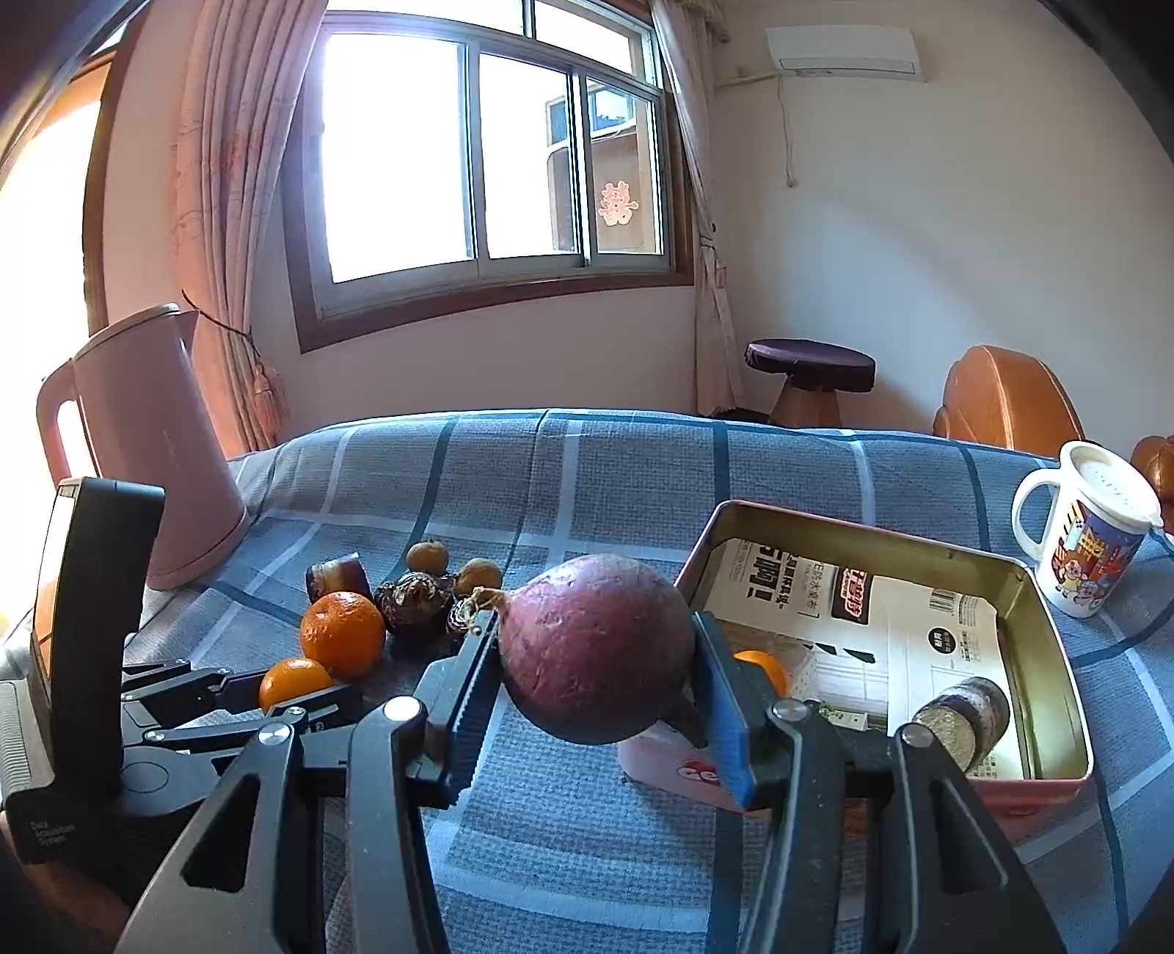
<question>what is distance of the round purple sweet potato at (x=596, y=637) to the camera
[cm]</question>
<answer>about 9.1 centimeters</answer>
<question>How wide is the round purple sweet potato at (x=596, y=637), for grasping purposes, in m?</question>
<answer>about 0.043 meters</answer>
